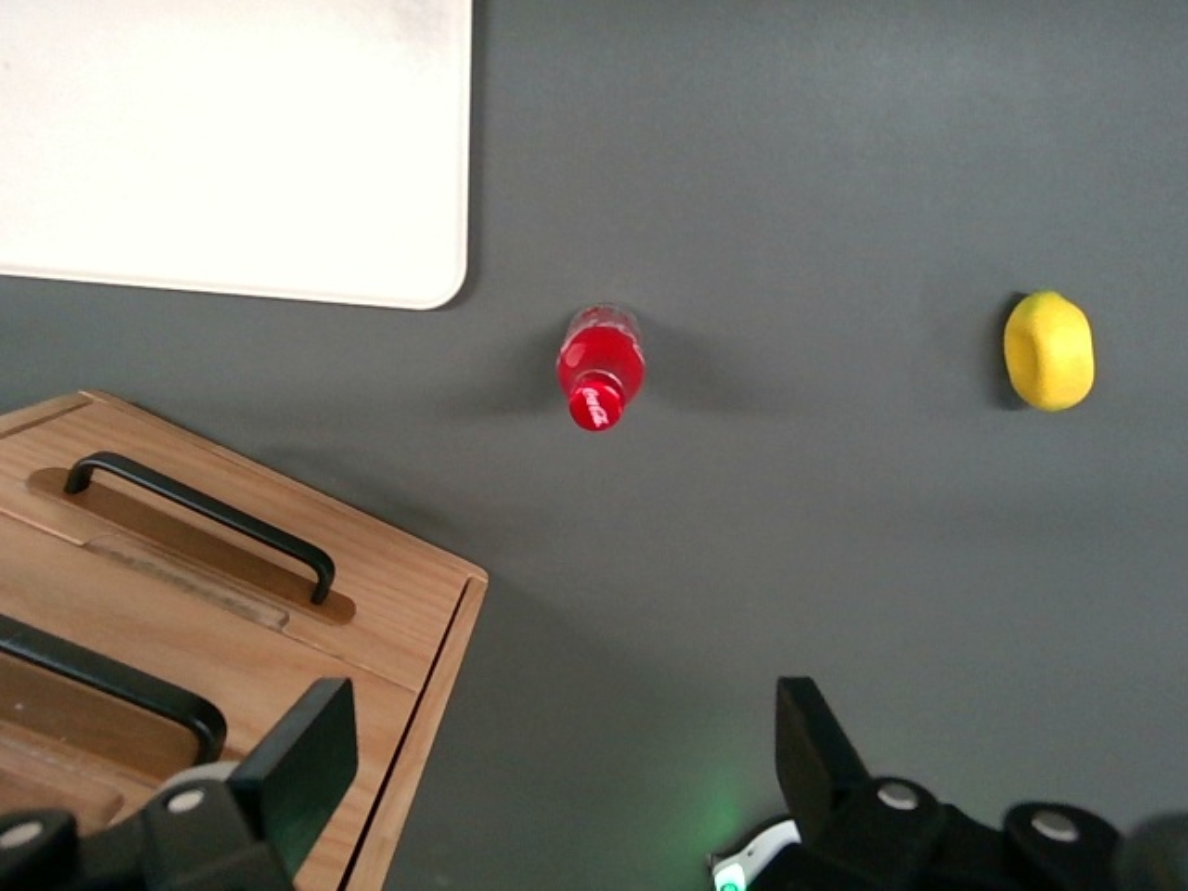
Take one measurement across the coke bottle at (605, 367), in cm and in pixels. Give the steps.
True span ≈ 4.9 cm
Edge pixels: (557, 367), (643, 367)
Span in pixels = 643 - 557 = 86 px
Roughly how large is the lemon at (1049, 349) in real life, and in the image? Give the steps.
True span ≈ 8.2 cm
Edge pixels: (1049, 292), (1049, 411)
Span in pixels = 411 - 292 = 119 px
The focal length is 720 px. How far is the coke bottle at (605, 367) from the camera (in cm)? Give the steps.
Depth = focal length × true span / span in pixels = 720 × 4.9 / 86 = 41.0 cm
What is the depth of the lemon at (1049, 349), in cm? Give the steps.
Depth = focal length × true span / span in pixels = 720 × 8.2 / 119 = 49.6 cm
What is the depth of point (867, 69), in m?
0.465
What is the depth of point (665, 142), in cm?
48.0
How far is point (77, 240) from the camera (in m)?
0.500
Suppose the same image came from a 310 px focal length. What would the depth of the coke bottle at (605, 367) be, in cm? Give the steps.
Depth = focal length × true span / span in pixels = 310 × 4.9 / 86 = 17.7 cm
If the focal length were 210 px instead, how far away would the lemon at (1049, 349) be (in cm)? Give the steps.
Depth = focal length × true span / span in pixels = 210 × 8.2 / 119 = 14.5 cm
